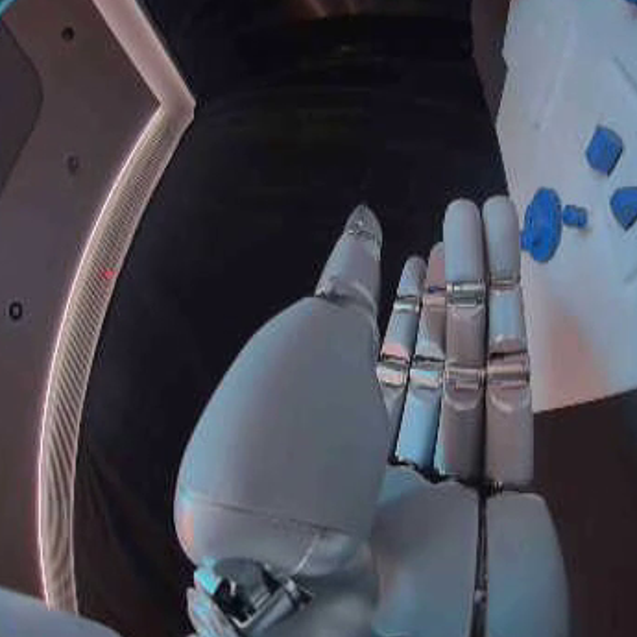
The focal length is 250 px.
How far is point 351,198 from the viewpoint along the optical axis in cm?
86.5

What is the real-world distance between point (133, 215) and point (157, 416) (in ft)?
3.075

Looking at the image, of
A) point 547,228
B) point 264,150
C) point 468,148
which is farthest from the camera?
point 264,150

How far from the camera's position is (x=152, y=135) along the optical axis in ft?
4.025

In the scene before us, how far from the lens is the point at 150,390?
864 mm

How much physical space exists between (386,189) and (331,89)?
0.687 meters

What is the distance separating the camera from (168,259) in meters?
1.034

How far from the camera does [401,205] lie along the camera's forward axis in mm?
810

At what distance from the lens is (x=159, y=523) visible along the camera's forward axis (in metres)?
0.710

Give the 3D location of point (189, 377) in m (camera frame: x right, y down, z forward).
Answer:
(-0.466, 0.168, 0.828)

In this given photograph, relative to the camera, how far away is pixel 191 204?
3.641ft

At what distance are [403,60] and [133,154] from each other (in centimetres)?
163.0

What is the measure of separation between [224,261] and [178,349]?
1.068 feet

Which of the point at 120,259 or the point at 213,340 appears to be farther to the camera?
the point at 120,259

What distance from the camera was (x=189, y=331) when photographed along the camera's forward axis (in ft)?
2.897

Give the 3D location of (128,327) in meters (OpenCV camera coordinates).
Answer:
(-0.900, 0.036, 0.995)

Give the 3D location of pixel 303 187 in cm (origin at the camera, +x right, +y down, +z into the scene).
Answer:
(-6.4, -41.6, 94.0)

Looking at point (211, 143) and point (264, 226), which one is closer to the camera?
point (264, 226)

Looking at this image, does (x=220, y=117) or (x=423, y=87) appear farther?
(x=220, y=117)

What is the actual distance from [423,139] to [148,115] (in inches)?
63.90

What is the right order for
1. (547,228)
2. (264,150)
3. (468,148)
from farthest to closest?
(264,150) > (468,148) > (547,228)

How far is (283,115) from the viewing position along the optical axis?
1.141 meters

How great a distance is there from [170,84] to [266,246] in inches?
56.25
